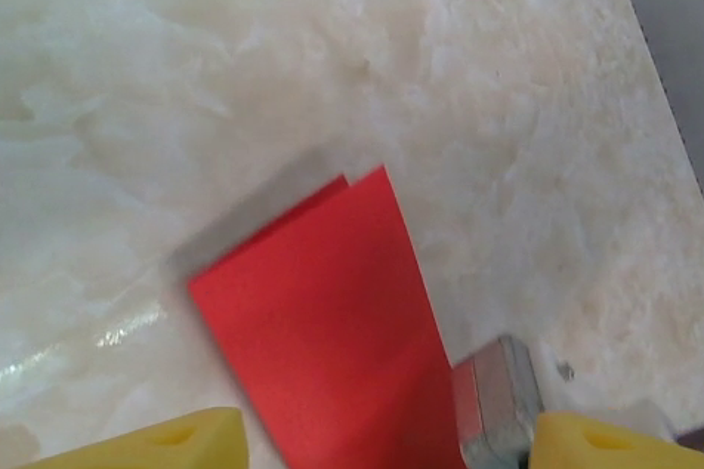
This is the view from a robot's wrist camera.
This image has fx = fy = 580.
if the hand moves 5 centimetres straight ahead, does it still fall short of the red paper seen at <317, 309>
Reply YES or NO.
YES
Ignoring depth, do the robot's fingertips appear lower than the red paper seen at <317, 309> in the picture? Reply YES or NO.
YES
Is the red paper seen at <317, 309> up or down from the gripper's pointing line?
down
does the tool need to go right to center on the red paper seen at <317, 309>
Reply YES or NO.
NO
